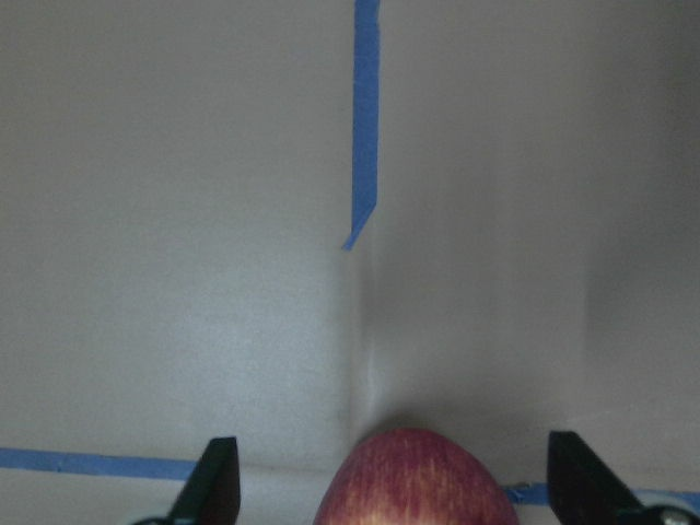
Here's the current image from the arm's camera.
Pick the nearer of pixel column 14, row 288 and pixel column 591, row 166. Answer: Pixel column 591, row 166 is nearer.
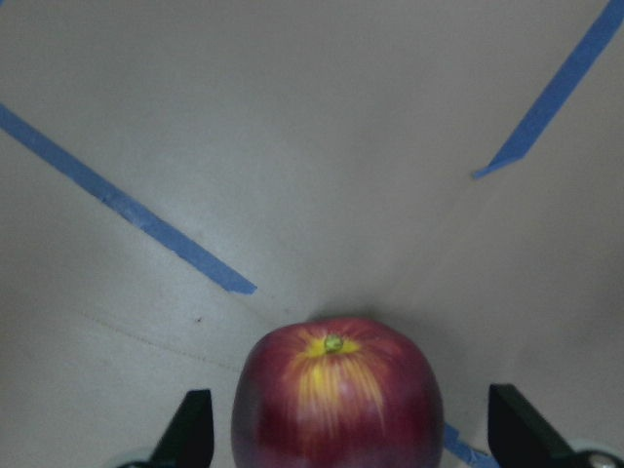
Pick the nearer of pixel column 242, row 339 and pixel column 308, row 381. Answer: Pixel column 308, row 381 is nearer.
